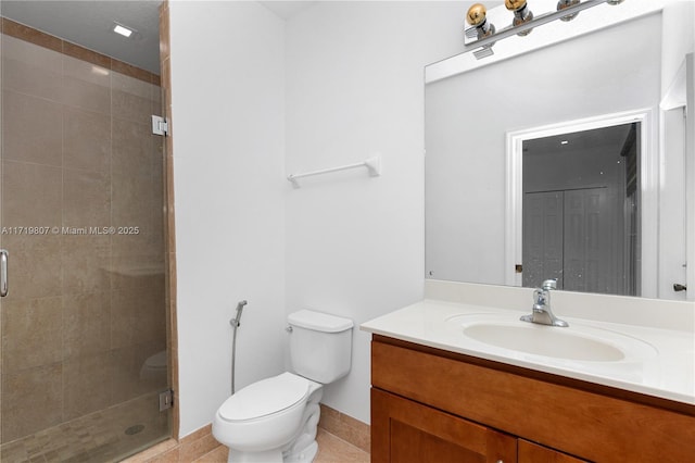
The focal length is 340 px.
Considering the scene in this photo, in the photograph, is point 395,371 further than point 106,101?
No

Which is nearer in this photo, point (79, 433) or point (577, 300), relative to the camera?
point (577, 300)

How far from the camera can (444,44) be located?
1502 mm

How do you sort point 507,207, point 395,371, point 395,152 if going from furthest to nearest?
point 395,152, point 507,207, point 395,371

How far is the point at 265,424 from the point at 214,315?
65 cm

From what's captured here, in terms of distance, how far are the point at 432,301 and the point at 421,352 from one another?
51 cm

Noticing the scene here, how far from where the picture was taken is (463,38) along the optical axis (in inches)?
57.4

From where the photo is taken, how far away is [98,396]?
1574 mm

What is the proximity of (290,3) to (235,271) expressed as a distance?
1616 millimetres

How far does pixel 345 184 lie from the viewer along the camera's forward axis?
1.84 m

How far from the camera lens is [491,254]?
1.41 m

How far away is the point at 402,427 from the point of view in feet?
3.49

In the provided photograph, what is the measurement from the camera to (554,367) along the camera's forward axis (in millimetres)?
789

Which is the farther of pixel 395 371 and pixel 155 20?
pixel 155 20

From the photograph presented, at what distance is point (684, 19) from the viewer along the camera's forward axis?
3.51 ft

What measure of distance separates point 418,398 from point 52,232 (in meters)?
1.65

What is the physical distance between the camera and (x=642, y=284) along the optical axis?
1111mm

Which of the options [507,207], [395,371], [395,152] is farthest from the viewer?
[395,152]

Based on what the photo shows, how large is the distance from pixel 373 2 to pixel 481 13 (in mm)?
661

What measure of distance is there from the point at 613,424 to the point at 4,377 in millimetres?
2117

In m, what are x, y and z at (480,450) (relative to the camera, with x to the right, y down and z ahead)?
(0.36, 0.59, 0.90)

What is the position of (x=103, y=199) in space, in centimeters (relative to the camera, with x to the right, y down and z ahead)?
(-115, -15, 158)

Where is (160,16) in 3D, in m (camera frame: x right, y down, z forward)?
(-0.93, -1.06, 1.66)
